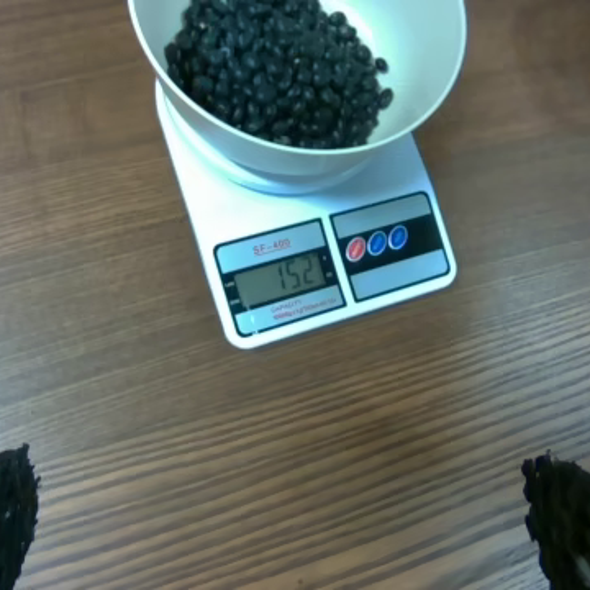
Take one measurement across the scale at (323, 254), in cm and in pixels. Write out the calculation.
True size ~ 14.9 cm
Edge pixels: (193, 220), (419, 154)
Size in pixels = sqrt((419 - 193)**2 + (220 - 154)**2) = 235 px
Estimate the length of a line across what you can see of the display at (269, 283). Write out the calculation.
True size ~ 5.1 cm
Edge pixels: (238, 293), (320, 268)
Size in pixels = sqrt((320 - 238)**2 + (293 - 268)**2) = 86 px
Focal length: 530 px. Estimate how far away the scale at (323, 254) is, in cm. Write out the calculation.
Depth = focal length * true size / size in pixels = 530 * 14.9 / 235 = 33.6 cm
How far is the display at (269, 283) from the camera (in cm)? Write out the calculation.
Depth = focal length * true size / size in pixels = 530 * 5.1 / 86 = 31.4 cm
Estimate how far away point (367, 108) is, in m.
0.312
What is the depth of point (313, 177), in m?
0.288
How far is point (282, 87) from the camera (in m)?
0.282
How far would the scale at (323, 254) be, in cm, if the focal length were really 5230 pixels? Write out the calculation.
Depth = focal length * true size / size in pixels = 5230 * 14.9 / 235 = 331.6 cm
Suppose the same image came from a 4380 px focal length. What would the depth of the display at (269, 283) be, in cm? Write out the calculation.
Depth = focal length * true size / size in pixels = 4380 * 5.1 / 86 = 259.7 cm
